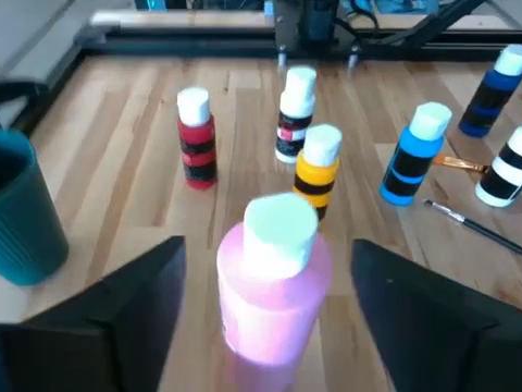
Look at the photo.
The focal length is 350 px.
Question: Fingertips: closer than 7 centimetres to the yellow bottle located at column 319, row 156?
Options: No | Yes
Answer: No

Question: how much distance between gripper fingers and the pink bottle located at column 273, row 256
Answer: 0.3 inches

